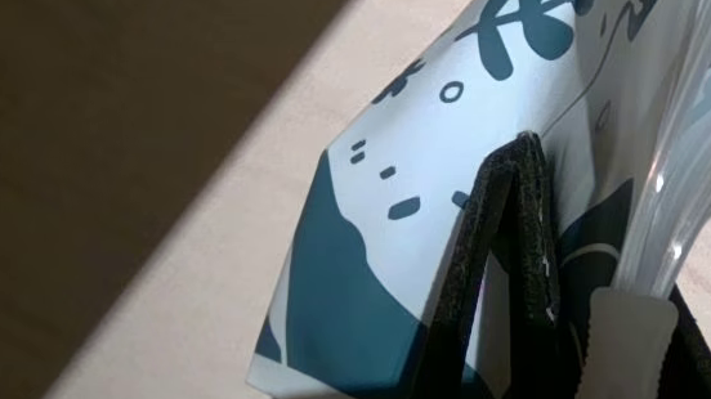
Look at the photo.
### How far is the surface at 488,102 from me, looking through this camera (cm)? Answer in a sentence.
The photo places the surface at 488,102 at a depth of 13.7cm.

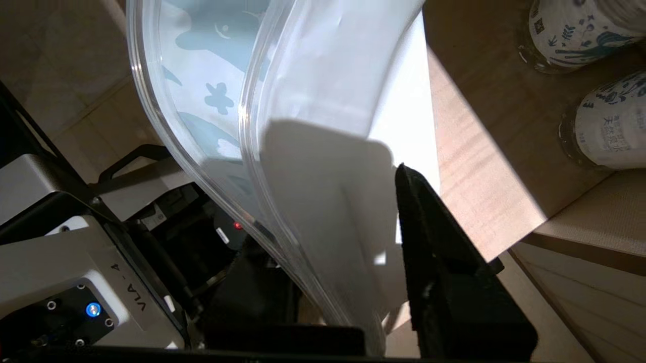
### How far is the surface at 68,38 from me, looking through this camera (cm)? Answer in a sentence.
The photo places the surface at 68,38 at a depth of 106.0cm.

